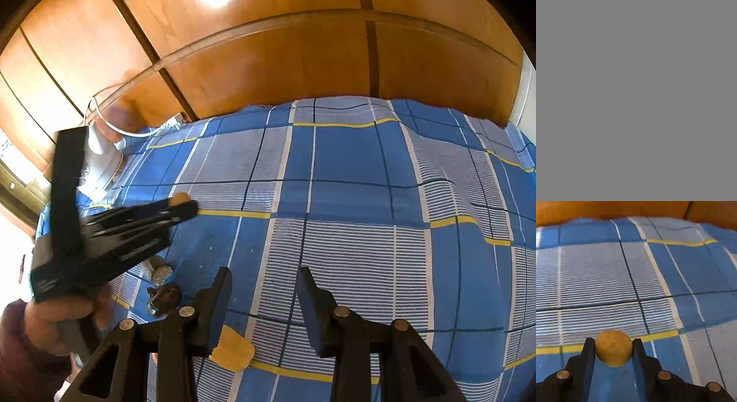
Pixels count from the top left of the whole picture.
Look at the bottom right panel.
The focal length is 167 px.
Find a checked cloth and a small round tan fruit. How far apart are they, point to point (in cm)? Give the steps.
Checked cloth: pixel (587, 284), depth ≈ 20.5 cm
Small round tan fruit: pixel (613, 348), depth ≈ 10.1 cm
Gap in the image plane ≈ 5.9 cm
Depth gap = 20.5 - 10.1 = 10.4 cm
Distance = √(gap in the image plane² + depth gap²) = √(5.9² + 10.4²) = 12.0 cm
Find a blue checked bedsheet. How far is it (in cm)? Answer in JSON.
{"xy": [614, 278], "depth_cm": 21.3}
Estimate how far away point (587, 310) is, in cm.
18.5
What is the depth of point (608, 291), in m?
0.202
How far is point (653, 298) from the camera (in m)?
0.203
